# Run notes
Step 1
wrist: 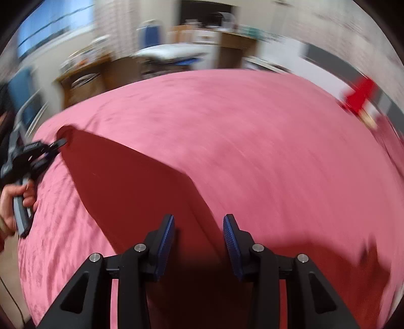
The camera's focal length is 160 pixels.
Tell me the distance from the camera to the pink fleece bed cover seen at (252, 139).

26.7 centimetres

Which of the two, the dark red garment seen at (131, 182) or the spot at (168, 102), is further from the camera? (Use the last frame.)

the spot at (168, 102)

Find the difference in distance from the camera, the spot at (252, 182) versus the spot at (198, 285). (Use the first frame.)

8.5 centimetres

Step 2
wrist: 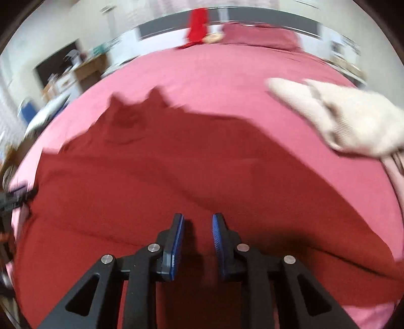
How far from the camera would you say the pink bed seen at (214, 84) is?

30.4 centimetres

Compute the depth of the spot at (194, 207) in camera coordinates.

13.3 centimetres

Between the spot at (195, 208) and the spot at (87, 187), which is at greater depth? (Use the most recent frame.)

the spot at (87, 187)

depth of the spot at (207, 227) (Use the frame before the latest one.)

16.2 centimetres

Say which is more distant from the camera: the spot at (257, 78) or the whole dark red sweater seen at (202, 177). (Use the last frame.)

the spot at (257, 78)

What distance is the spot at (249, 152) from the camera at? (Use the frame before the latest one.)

24.5 centimetres

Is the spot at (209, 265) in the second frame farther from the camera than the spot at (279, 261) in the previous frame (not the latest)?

yes

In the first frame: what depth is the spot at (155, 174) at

20.2 centimetres

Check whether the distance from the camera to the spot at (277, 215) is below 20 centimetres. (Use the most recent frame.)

yes

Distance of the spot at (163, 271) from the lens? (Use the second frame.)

6.1 centimetres

